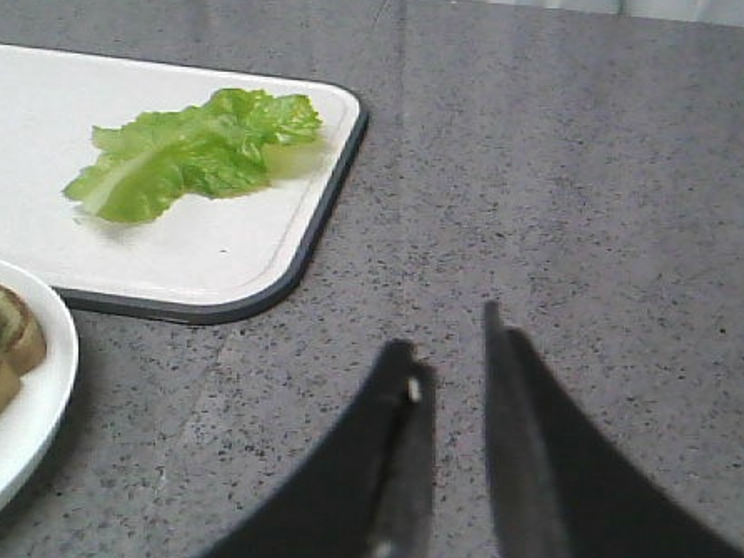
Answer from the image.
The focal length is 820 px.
[request] Which way should a virtual pan shift the view, right or left, so that the lettuce @ (206, 151) drifts toward the edge?
[reply] right
[request] Which half of the photo would you search to find the lettuce @ (206, 151), left or right?
[reply] left
